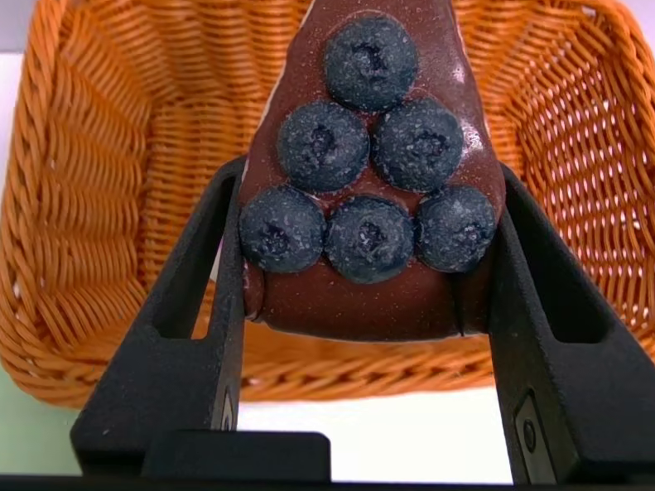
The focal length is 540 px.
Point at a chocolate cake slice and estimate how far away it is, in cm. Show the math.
Pixel: (368, 142)
Endpoints: (263, 117), (483, 117)
Span in the image = 483 - 263 = 220 px
True span ≈ 3.7 cm
Depth = focal length · true span / span in the image = 540 · 3.7 / 220 = 9.1 cm
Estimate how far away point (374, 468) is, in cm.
27.5
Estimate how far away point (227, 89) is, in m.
0.316
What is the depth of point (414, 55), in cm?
8.4
